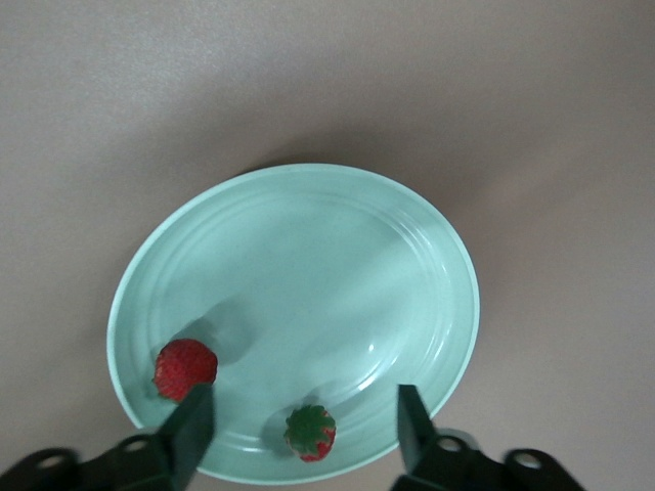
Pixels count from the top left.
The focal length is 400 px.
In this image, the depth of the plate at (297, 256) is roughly 21.5 cm.
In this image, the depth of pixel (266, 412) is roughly 24.5 cm.
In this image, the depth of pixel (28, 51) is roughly 16.3 cm.
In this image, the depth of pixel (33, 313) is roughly 20.0 cm.
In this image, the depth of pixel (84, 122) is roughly 17.5 cm.
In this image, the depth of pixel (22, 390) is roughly 21.3 cm.
